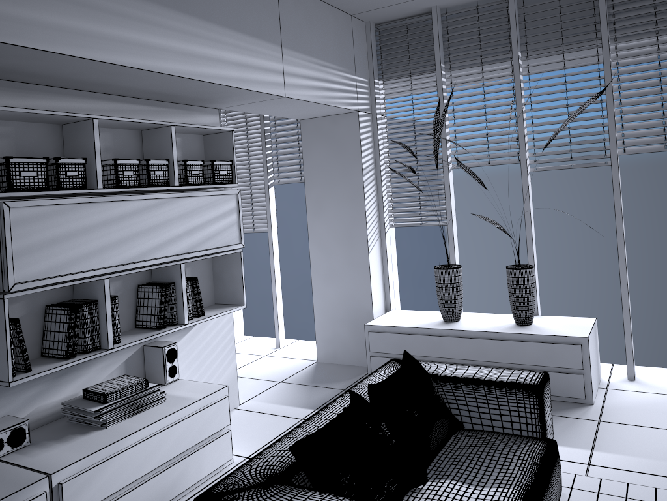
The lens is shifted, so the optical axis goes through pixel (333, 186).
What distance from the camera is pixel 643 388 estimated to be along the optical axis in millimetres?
4048

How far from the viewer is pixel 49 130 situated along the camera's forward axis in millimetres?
3082

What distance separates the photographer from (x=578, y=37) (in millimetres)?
4641

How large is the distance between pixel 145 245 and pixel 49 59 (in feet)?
3.72

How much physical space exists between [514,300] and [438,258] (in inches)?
516

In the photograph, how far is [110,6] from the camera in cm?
275

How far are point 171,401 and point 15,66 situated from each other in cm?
190

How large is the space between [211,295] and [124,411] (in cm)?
123

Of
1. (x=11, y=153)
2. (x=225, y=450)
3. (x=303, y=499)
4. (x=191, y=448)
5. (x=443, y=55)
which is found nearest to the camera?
(x=303, y=499)

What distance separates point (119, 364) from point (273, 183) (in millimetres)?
2832

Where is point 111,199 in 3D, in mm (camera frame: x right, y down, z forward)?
(-1178, 67, 3039)

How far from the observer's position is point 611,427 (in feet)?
11.4

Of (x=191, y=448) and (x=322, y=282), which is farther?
(x=322, y=282)

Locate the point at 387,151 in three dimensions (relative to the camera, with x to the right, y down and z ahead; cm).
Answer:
(50, -33, 529)

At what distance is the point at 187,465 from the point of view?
3020 mm

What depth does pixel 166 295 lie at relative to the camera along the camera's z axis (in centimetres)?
342

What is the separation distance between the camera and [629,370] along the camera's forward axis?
13.9 feet

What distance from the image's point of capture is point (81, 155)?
3.06m

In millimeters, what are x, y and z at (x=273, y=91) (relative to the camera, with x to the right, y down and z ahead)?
(-404, -642, 3890)

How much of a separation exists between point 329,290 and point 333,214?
684mm

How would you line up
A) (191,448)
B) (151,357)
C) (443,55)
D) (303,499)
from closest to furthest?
1. (303,499)
2. (191,448)
3. (151,357)
4. (443,55)

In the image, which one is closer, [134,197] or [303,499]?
[303,499]

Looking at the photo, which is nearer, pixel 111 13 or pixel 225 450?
pixel 111 13
